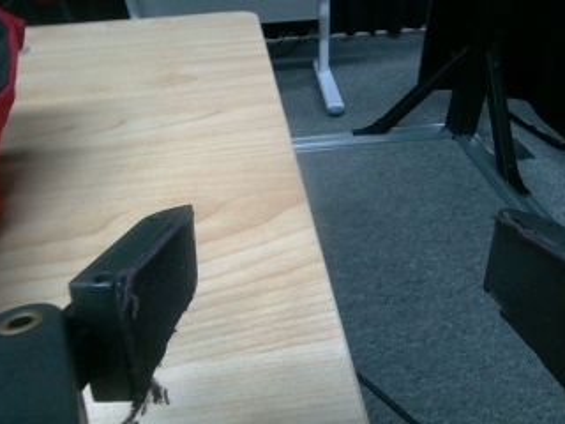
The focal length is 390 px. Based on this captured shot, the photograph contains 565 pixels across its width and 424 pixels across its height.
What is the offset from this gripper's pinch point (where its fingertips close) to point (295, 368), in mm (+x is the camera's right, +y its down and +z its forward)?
(-10, 46, 17)

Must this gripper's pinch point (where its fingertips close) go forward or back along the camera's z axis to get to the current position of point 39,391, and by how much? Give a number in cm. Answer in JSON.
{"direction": "back", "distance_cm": 6.3}

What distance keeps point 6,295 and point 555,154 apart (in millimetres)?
1438

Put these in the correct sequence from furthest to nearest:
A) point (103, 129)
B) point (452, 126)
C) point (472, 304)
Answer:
point (452, 126) > point (472, 304) > point (103, 129)

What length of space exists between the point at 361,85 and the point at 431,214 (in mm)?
818

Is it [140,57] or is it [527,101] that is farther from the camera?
[527,101]

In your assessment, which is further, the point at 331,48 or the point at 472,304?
the point at 331,48

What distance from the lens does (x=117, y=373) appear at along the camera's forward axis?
0.069 metres

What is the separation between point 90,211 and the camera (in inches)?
7.73

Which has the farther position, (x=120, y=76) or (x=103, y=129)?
(x=120, y=76)

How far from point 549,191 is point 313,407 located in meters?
1.217

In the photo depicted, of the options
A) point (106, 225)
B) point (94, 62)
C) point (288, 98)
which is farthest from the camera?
point (288, 98)

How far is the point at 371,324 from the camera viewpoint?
2.626 ft

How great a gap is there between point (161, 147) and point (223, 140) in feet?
0.122

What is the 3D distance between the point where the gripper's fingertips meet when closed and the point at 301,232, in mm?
65

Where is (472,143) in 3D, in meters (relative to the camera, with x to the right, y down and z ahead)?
(0.628, -0.225, 1.232)

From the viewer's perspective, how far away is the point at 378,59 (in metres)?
1.839

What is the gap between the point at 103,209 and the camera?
19.7 cm

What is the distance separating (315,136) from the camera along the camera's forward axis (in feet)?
4.416

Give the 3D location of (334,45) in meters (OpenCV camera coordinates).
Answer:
(0.277, -0.882, 2.011)

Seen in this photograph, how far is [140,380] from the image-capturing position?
0.236 feet

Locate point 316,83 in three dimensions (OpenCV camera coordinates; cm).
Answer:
(15.3, -56.0, 167.2)

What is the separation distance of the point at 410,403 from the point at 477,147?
2.867 ft

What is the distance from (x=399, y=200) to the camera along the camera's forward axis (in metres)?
1.080

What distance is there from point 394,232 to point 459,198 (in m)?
0.245

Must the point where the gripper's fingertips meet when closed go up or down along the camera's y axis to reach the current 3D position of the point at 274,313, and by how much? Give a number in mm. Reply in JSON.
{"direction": "down", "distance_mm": 32}

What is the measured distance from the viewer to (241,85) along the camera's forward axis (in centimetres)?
29.7
